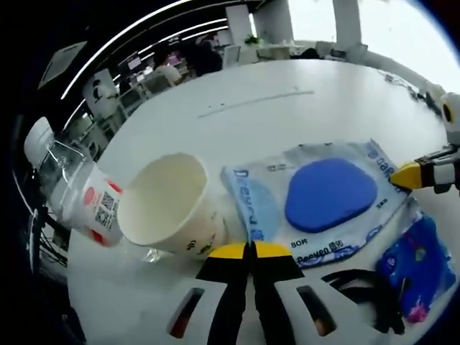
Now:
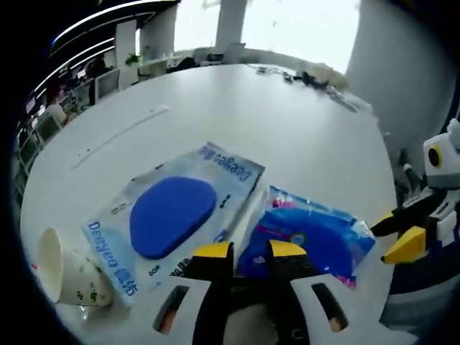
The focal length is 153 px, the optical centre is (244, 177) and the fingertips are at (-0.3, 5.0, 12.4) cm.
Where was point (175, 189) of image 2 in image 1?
[341, 172]
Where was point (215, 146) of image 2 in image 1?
[379, 147]
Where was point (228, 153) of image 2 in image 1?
[389, 160]
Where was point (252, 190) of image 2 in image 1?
[403, 203]
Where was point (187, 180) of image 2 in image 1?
[355, 168]
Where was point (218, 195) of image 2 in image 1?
[377, 196]
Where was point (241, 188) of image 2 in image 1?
[396, 198]
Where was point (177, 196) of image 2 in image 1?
[345, 180]
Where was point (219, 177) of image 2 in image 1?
[380, 180]
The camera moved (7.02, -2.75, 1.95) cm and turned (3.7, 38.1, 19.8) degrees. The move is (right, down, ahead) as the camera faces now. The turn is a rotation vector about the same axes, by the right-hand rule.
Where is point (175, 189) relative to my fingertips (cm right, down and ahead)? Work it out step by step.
Match in image 1: (341, 172)
Lens distortion: too large to triangulate
Depth by eye ≈ 16.1 cm
Right of the camera ≈ -8.0 cm
Down from the camera ≈ 1.4 cm
From the fingertips = (right, down, depth) - fingertips = (-8.0, 1.4, 16.1) - (-0.3, 5.0, 12.4) = (-7.7, -3.6, 3.7) cm
Is that point where the fingertips would close? no
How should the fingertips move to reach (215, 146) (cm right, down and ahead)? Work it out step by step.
Match in image 1: (379, 147)
Lens distortion: too large to triangulate
Depth by eye ≈ 21.4 cm
Right of the camera ≈ -4.1 cm
Down from the camera ≈ -4.5 cm
From the fingertips = (right, down, depth) - fingertips = (-4.1, -4.5, 21.4) - (-0.3, 5.0, 12.4) = (-3.8, -9.5, 9.0) cm
Is that point where the fingertips would close? no
